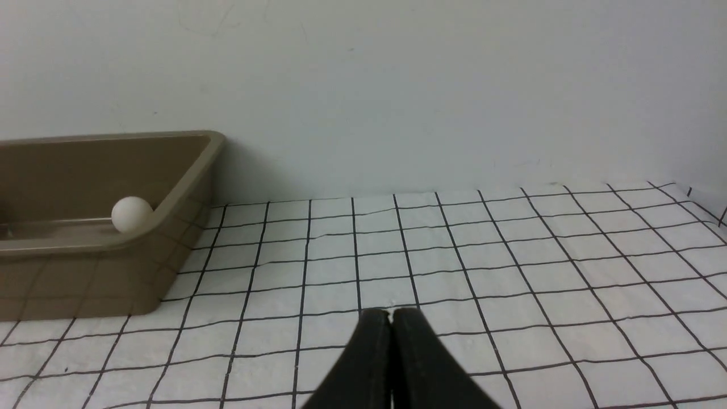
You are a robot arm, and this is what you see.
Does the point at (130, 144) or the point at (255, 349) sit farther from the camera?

The point at (130, 144) is further away.

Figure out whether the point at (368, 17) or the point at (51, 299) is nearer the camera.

the point at (51, 299)

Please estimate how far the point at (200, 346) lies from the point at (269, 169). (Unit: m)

That's roughly 0.237 m.

